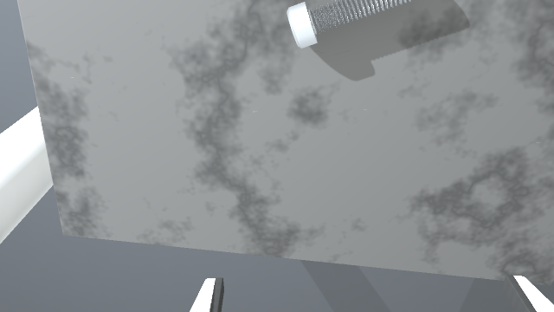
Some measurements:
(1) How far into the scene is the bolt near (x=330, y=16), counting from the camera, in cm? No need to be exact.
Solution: 30 cm.
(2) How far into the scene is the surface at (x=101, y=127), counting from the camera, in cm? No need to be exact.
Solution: 38 cm.
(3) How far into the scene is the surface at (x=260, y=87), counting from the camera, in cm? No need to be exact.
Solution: 36 cm.
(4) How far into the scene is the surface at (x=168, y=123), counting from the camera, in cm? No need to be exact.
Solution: 38 cm.
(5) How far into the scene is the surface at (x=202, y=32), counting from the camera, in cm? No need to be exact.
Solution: 34 cm.
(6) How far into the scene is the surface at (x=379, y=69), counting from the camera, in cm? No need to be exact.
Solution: 34 cm.
